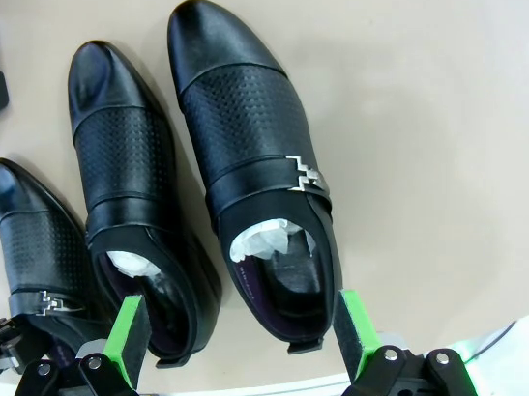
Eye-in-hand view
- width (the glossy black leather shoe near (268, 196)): 3.1 inches.
